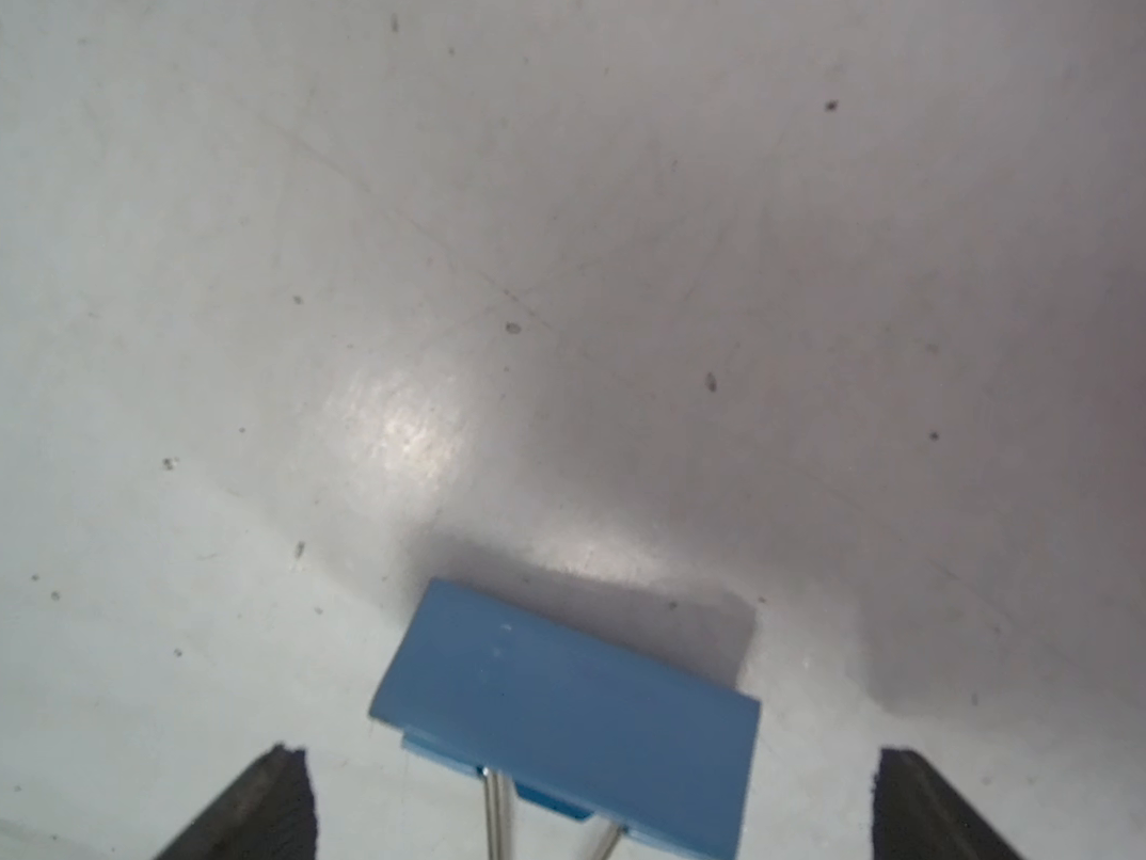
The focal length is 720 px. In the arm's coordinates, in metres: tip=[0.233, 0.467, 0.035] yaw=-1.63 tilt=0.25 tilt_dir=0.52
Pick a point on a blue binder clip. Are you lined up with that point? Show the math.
Blue binder clip: at (578, 725)
Spot straight below the gripper: (599, 791)
Error right in the picture ~ -0.003 m
Error up in the picture ~ 0.006 m
Picture right, in the arm's axes = (cos(yaw), sin(yaw)) = (cos(-1.63), sin(-1.63)) = (-0.059, -0.998)
Picture up, in the arm's axes = (-sin(yaw), cos(yaw)) = (0.998, -0.059)
Move = error right * picture right + error up * picture up = -0.003 * (-0.059, -0.998) + 0.006 * (0.998, -0.059) = (0.006, 0.003) m
Goal = tip + move = (0.233, 0.467) + (0.006, 0.003) = (0.239, 0.470) m
Length of the move = sqrt(0.006**2 + 0.003**2) = 0.007 m
Lined up (within 0.02 m)? 0.007 < 0.02, so yes
